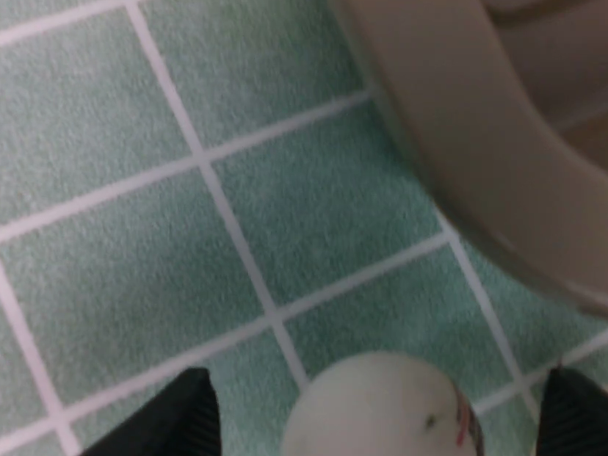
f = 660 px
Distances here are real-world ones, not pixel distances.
A straight line from pixel <208, 88> to pixel <344, 368> would be 7.5 centimeters long.
Pixel <208, 88> is at a depth of 16.1 centimeters.
The image puts pixel <240, 305> at a depth of 15.2 centimeters.
Depth-wise, of pixel <189, 181> and pixel <398, 363>, the nearer is pixel <398, 363>.
